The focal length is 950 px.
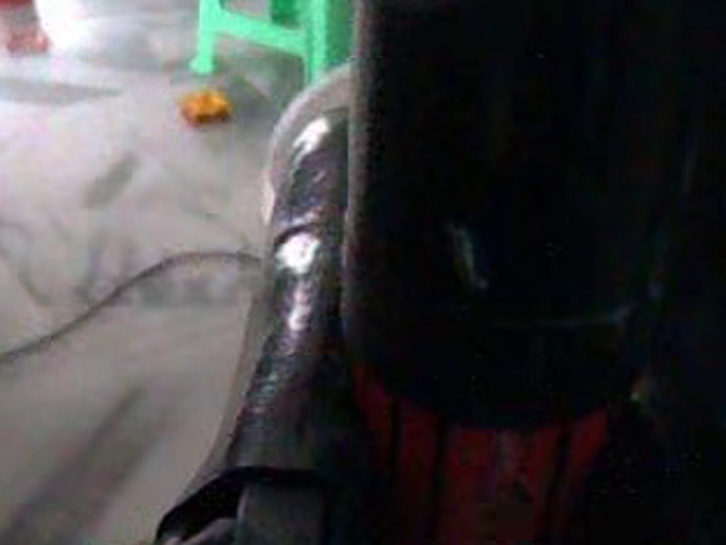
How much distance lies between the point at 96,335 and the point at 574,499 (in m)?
1.215

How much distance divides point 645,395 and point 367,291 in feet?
0.085

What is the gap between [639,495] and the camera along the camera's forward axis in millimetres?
70

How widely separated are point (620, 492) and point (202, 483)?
3.2 cm

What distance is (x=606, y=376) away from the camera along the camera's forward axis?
0.063 m

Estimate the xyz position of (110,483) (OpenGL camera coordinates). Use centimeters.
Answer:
(-27.7, -23.3, -104.6)

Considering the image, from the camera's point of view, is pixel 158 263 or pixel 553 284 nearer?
pixel 553 284

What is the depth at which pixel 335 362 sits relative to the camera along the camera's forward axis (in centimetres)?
7.6

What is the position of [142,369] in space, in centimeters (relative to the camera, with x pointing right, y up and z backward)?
(-27.3, -12.2, -118.9)

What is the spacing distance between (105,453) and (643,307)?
1084 millimetres

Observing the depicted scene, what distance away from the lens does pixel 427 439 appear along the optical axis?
6.6 cm

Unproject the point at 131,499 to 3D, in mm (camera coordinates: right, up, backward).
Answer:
(-251, -247, -1031)

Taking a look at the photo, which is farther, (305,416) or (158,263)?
(158,263)

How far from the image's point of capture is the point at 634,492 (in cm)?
7.0

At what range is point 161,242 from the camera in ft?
4.580

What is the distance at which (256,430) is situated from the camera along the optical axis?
0.070 metres

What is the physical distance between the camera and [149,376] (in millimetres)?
1179

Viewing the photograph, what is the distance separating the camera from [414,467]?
0.069m
